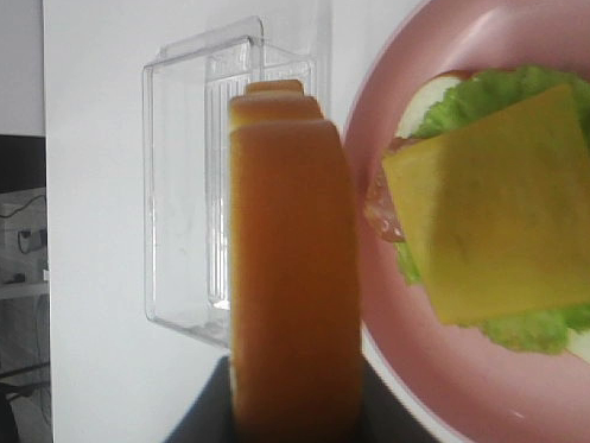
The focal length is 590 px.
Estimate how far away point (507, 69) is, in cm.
26.7
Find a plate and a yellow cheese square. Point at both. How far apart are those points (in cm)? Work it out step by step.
Plate: at (544, 413), depth ~ 25.4 cm
Yellow cheese square: at (499, 200), depth ~ 23.6 cm
Difference in the image plane ~ 9.3 cm
Depth difference = 25.4 - 23.6 = 1.8 cm
Total distance = sqrt(difference in the image plane**2 + depth difference**2) = sqrt(9.3**2 + 1.8**2) = 9.5 cm
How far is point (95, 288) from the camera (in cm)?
63.5
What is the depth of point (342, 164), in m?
0.085
